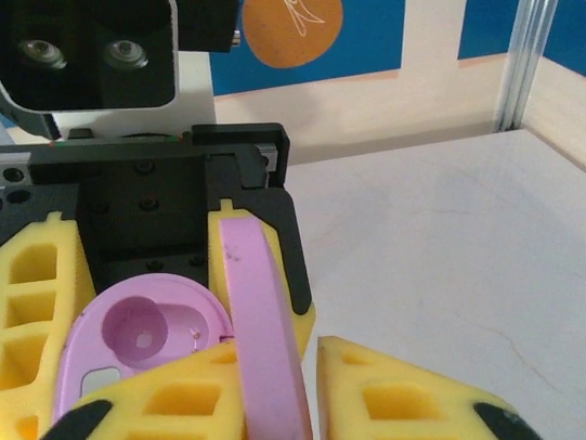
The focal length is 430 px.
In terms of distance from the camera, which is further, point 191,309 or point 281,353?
point 191,309

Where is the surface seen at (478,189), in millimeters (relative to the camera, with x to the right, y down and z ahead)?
(292, -49, 672)

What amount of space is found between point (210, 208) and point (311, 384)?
360mm

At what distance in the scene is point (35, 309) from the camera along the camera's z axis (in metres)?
0.10

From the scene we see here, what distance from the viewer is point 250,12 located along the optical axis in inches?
25.25

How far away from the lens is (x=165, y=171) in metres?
0.13

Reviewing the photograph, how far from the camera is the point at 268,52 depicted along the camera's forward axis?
685 millimetres

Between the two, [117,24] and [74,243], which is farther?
[74,243]

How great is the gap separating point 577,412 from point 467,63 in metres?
0.59

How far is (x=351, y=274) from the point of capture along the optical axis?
0.55 meters

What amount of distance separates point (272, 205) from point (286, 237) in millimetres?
11

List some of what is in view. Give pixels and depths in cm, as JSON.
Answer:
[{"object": "lid", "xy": [260, 335], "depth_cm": 6.4}]

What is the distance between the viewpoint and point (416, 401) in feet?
0.23

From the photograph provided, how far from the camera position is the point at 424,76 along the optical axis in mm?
767

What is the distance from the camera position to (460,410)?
6.3 centimetres

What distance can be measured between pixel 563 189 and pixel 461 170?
0.15 meters

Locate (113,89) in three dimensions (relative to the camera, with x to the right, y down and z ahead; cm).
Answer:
(-4.5, -3.2, 10.3)

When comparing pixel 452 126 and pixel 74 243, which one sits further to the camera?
pixel 452 126
